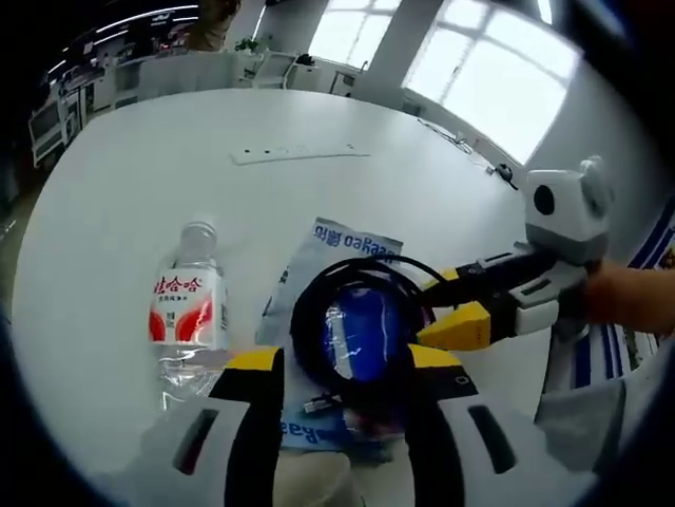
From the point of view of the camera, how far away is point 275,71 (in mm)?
1700

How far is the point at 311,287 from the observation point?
0.533ft

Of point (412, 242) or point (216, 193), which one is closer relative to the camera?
point (216, 193)

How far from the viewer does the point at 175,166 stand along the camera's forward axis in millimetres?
239

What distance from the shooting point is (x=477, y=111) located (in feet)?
5.656

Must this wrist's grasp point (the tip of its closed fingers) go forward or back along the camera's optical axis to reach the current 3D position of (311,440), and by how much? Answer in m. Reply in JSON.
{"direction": "back", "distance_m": 0.026}

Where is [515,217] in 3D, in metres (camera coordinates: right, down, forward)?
(0.665, -0.133, 0.665)

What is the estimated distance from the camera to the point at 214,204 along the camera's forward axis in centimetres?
22.2

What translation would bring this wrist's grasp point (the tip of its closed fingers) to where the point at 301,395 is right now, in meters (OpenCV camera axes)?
(-0.027, 0.048, 0.002)

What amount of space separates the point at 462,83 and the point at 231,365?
9.348 ft

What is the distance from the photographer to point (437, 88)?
1925 mm

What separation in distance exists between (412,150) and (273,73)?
2135mm

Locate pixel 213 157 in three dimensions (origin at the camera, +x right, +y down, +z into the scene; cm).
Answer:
(-20.1, -14.4, 27.7)

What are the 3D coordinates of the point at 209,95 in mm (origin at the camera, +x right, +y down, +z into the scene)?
(-437, -505, 487)

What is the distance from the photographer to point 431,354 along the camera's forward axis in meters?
0.096

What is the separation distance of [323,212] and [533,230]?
23.4 cm

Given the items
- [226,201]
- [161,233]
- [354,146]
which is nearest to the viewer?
[161,233]

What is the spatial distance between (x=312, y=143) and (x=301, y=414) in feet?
1.425

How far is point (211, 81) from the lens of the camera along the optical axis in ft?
1.925

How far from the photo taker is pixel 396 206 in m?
0.345

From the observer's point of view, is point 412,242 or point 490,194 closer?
point 412,242

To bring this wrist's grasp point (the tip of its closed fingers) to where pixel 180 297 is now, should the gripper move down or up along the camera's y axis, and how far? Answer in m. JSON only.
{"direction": "up", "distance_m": 0.024}

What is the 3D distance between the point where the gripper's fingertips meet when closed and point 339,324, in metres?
0.040

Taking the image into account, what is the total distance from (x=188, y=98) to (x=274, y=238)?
0.662 metres

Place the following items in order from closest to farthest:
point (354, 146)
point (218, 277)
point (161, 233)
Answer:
point (218, 277), point (161, 233), point (354, 146)

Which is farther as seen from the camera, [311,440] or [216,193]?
[216,193]

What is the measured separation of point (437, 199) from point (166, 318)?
0.477m
